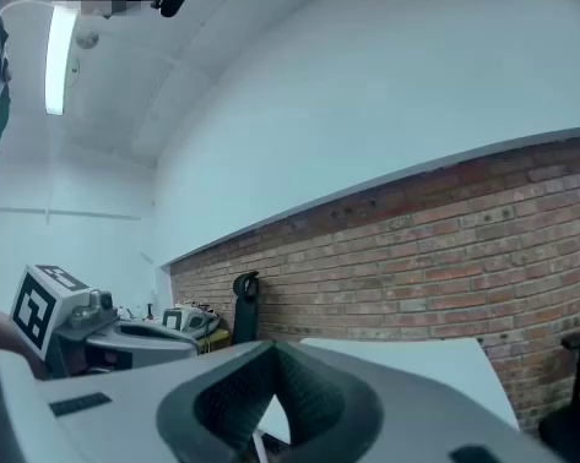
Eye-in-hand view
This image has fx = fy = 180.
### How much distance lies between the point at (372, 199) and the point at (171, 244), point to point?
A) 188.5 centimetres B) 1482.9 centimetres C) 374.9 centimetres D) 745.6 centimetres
A) 188.5 centimetres

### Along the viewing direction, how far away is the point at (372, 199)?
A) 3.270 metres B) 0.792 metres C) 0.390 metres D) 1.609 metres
B) 0.792 metres

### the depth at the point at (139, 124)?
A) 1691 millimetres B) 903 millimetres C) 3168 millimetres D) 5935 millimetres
A) 1691 millimetres

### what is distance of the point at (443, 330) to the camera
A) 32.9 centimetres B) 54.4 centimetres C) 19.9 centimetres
B) 54.4 centimetres

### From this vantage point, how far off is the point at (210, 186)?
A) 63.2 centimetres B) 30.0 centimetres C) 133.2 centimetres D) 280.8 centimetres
C) 133.2 centimetres

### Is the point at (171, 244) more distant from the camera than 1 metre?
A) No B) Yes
B) Yes

